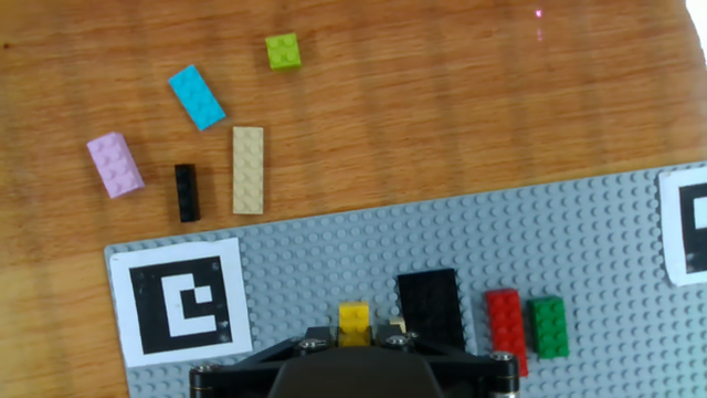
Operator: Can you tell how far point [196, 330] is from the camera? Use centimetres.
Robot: 28.5
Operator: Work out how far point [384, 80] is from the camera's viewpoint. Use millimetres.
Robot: 278
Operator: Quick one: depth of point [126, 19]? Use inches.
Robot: 10.8
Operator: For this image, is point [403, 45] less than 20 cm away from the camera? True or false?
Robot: False.
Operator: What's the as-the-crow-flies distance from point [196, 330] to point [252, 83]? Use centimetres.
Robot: 14.3
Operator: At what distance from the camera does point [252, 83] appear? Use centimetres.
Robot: 27.8
